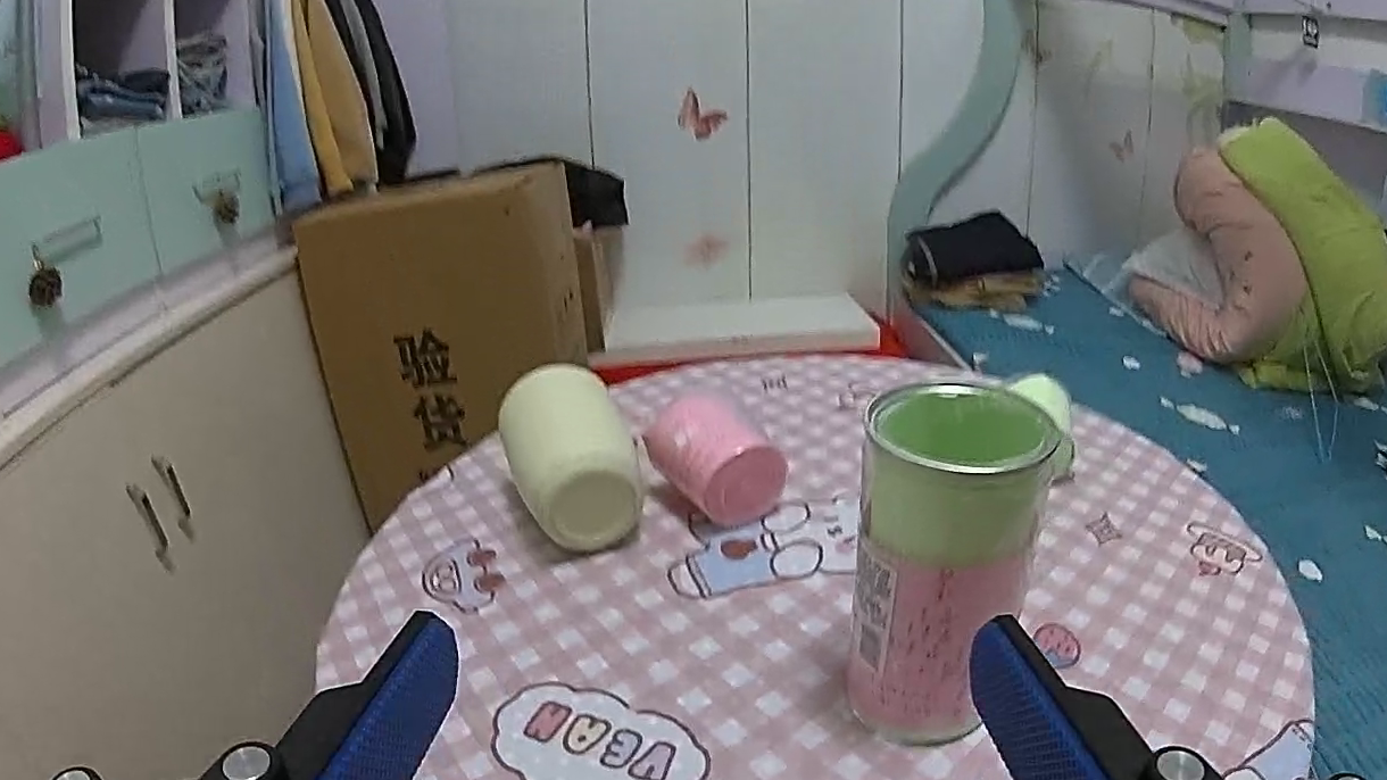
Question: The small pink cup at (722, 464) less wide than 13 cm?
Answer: yes

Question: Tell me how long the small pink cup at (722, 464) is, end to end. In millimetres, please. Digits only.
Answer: 86

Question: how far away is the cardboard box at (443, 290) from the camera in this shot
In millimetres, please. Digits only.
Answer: 1066

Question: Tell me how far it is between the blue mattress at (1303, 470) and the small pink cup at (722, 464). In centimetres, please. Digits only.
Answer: 112.4

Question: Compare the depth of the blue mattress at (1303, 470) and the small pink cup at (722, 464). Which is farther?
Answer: blue mattress

